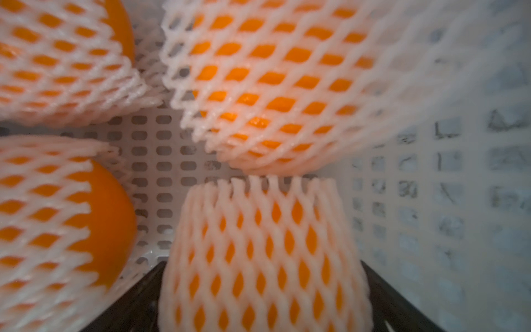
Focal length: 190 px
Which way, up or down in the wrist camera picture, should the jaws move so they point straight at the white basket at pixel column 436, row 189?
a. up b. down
a.
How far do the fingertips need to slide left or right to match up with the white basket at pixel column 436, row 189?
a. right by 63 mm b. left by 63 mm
a.
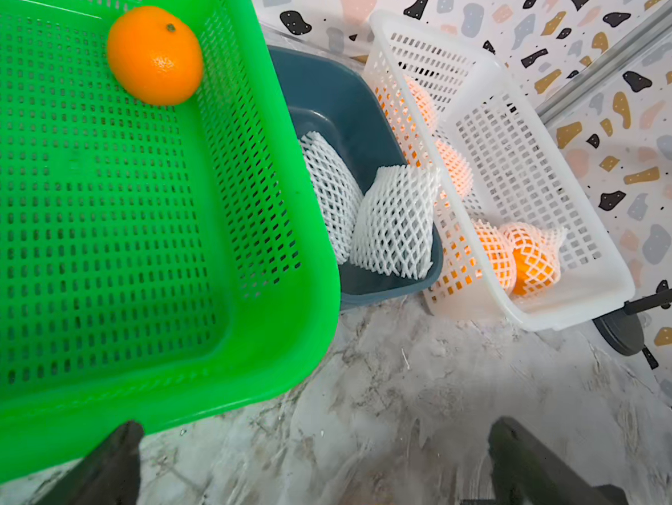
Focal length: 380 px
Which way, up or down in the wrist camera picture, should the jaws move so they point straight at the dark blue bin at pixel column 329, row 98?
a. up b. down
a.
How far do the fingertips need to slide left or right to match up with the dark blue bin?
right by 17 mm
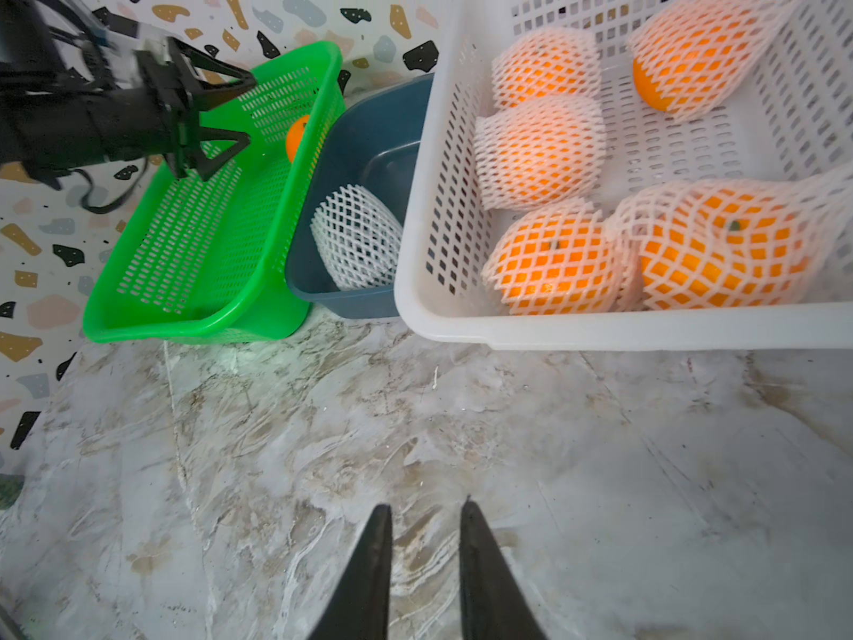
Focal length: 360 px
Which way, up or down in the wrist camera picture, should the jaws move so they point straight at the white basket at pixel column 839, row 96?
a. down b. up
b.
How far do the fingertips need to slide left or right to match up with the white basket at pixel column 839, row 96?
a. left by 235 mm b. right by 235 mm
b.
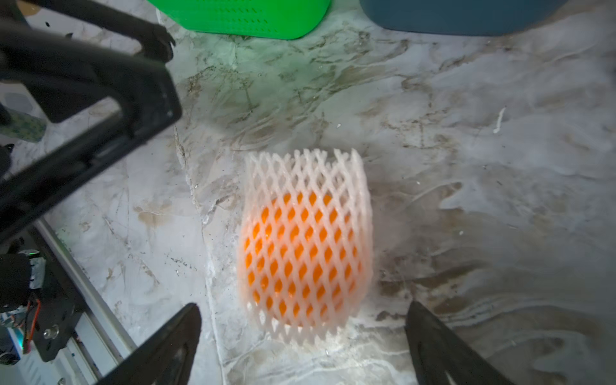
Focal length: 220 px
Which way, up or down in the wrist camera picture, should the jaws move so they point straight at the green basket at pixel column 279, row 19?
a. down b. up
b.
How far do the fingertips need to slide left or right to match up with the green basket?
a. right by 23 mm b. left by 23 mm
b.
